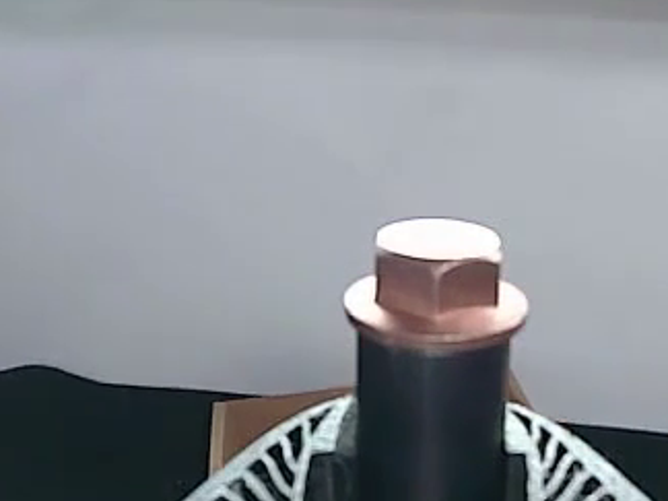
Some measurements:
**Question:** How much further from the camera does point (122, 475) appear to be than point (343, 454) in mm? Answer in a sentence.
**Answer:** How much farther point (122, 475) is than point (343, 454) from the camera: 373 mm.

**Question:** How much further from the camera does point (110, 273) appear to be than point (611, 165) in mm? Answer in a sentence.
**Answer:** How much farther point (110, 273) is than point (611, 165) from the camera: 90 mm.

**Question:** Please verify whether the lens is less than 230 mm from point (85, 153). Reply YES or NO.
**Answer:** NO

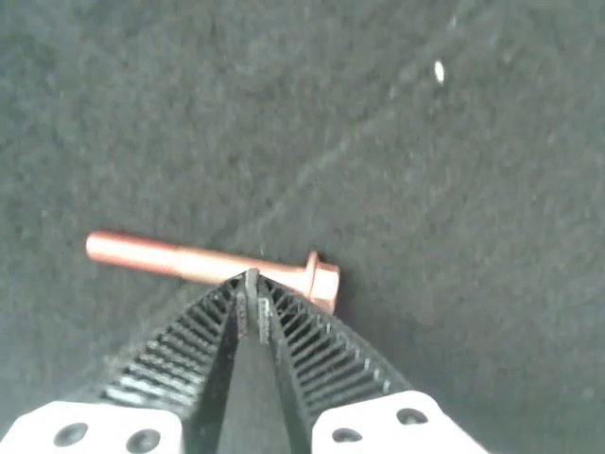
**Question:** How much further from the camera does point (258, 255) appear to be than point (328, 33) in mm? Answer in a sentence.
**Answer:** How much farther point (258, 255) is than point (328, 33) from the camera: 22 mm.

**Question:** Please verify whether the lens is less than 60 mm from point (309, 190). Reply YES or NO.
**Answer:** NO

